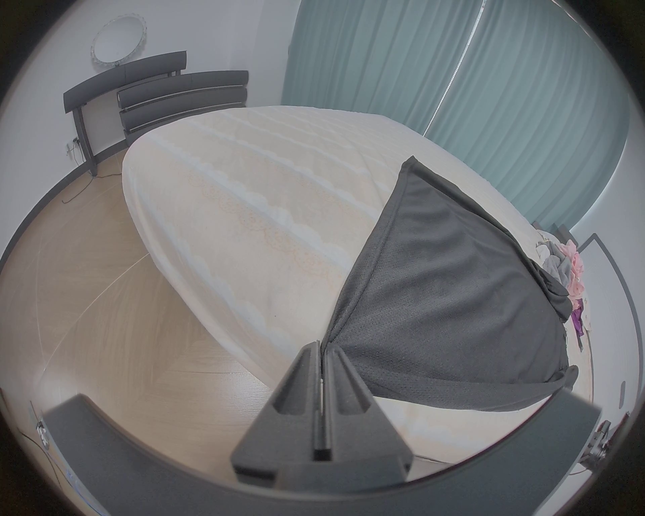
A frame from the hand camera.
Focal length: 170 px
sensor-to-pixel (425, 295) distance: 12 cm
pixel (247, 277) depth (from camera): 11 cm
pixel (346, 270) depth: 13 cm
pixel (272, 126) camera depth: 28 cm
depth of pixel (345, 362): 7 cm
